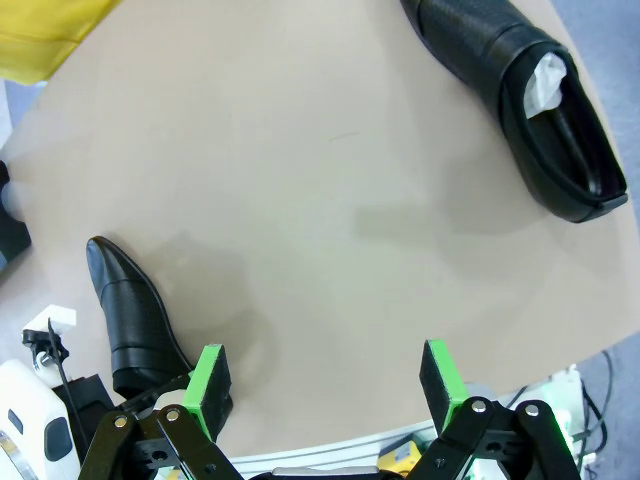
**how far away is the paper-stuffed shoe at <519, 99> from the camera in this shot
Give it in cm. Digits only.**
19.0

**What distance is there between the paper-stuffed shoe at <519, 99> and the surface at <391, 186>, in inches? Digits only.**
5.5

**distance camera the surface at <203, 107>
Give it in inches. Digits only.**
13.0

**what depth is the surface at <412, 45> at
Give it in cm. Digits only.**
27.4

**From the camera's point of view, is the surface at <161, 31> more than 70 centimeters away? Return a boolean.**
false

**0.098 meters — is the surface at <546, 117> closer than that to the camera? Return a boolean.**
false

